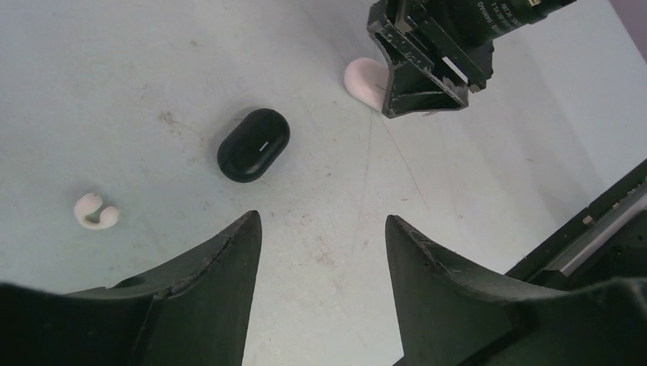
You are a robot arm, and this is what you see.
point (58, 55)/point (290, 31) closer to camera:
Point (58, 55).
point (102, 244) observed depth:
9in.
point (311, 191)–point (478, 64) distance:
6in.
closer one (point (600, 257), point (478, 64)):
Point (478, 64).
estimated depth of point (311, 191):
11in.
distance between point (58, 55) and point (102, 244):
6in.
